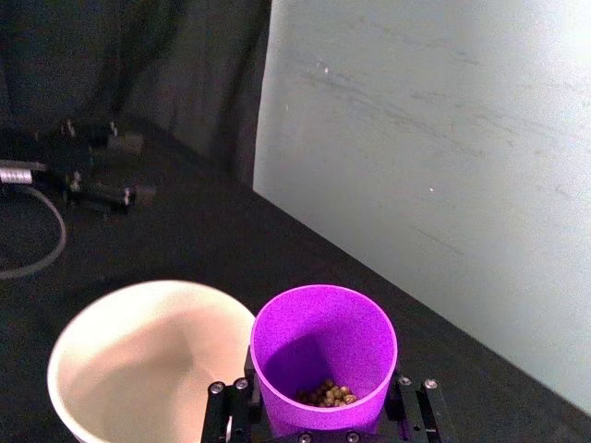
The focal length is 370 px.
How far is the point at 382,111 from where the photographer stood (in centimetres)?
74.3

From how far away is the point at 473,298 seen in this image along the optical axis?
0.720m

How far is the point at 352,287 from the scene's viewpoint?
45.9 cm

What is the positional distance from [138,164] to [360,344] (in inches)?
22.01

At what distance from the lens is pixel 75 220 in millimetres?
454

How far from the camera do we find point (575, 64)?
53.5 centimetres

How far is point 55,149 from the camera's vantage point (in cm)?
34.1

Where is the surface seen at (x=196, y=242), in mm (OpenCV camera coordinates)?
(-128, 26, 474)

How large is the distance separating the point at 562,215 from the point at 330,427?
640mm

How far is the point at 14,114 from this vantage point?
2.280 feet

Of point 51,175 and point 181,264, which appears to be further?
point 181,264

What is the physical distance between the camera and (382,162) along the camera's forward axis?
77.0cm

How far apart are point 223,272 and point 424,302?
20.60 inches

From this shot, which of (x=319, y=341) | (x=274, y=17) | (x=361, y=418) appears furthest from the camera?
(x=274, y=17)

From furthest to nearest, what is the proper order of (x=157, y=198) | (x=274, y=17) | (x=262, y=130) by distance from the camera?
1. (x=262, y=130)
2. (x=274, y=17)
3. (x=157, y=198)

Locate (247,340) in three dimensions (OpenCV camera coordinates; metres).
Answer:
(-0.037, 0.091, 0.278)

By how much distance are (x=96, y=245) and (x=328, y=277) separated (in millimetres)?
284

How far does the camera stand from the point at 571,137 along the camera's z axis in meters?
0.558

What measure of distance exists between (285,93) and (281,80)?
1.33 inches

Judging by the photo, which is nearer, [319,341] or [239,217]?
[319,341]

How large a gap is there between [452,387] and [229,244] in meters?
0.307

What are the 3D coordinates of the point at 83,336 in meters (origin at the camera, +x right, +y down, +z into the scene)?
(-0.142, 0.077, 0.243)

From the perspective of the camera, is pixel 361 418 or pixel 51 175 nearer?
pixel 361 418
